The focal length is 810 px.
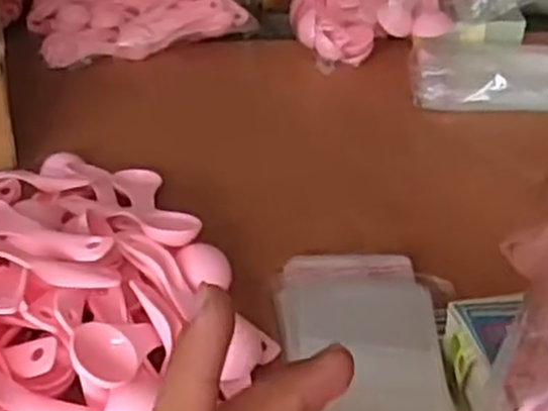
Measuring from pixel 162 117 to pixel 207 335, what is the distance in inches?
22.05

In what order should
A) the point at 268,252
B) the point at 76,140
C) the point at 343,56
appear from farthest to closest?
the point at 343,56 → the point at 76,140 → the point at 268,252

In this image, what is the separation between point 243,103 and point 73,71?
18.6 cm

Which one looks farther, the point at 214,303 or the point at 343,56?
the point at 343,56

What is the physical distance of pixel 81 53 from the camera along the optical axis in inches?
32.36

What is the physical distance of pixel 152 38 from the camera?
832mm

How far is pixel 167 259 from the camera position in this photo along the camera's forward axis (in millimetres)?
475

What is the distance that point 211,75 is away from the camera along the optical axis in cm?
80.4

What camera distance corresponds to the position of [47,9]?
0.86m

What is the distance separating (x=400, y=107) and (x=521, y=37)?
0.17m

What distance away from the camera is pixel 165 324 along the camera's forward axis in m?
0.44

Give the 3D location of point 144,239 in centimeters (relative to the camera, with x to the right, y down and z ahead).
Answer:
(-7.8, 2.1, 48.2)

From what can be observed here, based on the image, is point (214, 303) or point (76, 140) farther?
point (76, 140)

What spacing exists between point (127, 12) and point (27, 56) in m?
0.12

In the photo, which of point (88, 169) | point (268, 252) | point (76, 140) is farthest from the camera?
point (76, 140)

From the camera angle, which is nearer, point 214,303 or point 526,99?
point 214,303

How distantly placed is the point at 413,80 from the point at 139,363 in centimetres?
43.3

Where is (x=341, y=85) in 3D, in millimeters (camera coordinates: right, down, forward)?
(64, -115, 781)

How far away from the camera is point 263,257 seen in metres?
0.53

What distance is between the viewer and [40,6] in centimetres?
86.9

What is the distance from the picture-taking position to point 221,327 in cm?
20.7

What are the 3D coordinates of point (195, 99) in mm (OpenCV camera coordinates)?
(-76, -102, 769)

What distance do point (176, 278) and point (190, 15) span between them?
454 millimetres
